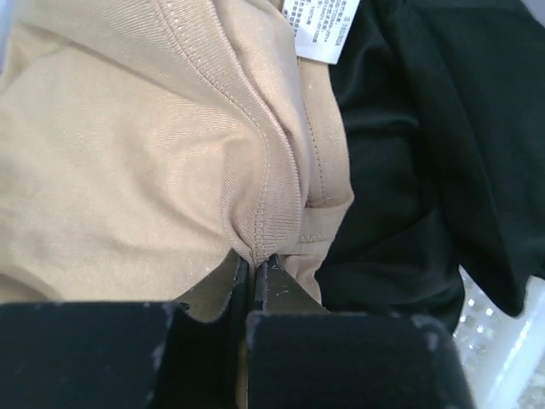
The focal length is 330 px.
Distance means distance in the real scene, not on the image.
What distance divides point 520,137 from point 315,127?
82mm

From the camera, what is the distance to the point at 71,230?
0.157 meters

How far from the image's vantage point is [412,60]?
14.3 cm

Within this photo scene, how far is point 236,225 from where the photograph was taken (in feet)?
0.433

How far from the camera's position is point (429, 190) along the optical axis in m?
0.153

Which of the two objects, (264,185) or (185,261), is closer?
(264,185)

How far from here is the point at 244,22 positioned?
0.120 meters

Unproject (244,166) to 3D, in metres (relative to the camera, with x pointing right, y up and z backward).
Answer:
(-0.011, 0.016, -0.134)

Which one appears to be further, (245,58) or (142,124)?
(142,124)

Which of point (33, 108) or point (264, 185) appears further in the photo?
point (33, 108)

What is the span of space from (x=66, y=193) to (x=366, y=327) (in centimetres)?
16.5

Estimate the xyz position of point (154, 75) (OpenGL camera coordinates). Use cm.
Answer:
(-4.9, 5.5, -13.9)

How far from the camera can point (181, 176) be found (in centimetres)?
14.6

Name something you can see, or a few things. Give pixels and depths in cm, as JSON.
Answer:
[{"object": "tan shirt", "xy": [128, 170], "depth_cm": 15.2}, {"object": "black shirt", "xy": [409, 170], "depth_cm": 15.4}]

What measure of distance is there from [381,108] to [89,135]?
0.442 feet

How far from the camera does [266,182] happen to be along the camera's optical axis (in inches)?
5.00

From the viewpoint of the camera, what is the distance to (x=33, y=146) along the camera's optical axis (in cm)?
15.9

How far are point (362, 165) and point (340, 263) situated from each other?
0.050 metres
